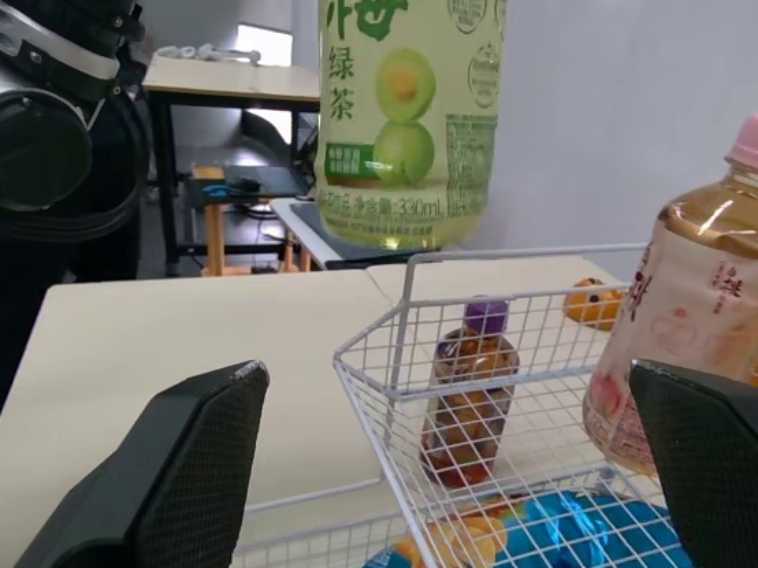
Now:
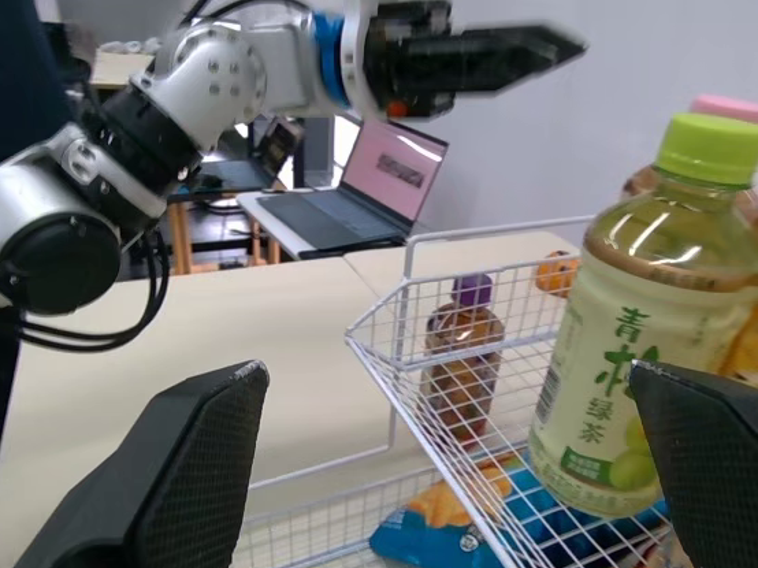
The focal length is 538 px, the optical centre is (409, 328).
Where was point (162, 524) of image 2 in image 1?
on the gripper
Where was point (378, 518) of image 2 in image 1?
[365, 555]
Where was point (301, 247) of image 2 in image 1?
[329, 256]
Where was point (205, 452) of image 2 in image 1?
on the gripper
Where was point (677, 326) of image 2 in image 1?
hidden
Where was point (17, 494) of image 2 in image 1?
out of view
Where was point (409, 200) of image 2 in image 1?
hidden
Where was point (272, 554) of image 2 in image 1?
out of view
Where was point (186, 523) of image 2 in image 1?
on the gripper
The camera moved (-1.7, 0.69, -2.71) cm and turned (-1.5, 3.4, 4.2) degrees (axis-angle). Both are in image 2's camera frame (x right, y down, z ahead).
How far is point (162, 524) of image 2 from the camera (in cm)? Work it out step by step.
Match in image 1: it moves with the camera, so can't triangulate
Depth ≈ 6.1 cm
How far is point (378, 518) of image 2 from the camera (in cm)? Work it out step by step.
Match in image 1: (365, 555)
Lens distortion: small
Corrected for the turn = (365, 555) rotated by (1.5, -3.4, -4.2) degrees = (350, 544)
Parallax in x = 350 - 378 = -28 px
Pixels from centre = 350 - 409 = -59 px
Depth = (focal length · move right - pixels from centre · move ahead) / parallax = (538 · (-1.7) - (-59) · (-2.71)) / (-28) = (-914.6 - 159.89) / (-28) = -1074.49 / (-28) = 38.4 cm
